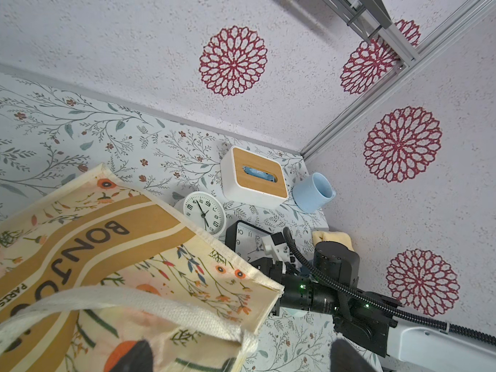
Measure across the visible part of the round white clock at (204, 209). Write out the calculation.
Physical size ≈ 11.1 cm
Opposite edges: (186, 195), (225, 226)
Size in pixels = sqrt((225 - 186)^2 + (226 - 195)^2) = 50 px
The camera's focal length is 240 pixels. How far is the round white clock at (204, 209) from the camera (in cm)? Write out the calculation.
Depth = focal length * physical size / size in pixels = 240 * 11.1 / 50 = 53.3 cm
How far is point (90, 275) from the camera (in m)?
0.22
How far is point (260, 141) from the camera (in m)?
0.80
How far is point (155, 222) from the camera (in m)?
0.29
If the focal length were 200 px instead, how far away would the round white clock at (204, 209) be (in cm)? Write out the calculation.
Depth = focal length * physical size / size in pixels = 200 * 11.1 / 50 = 44.4 cm
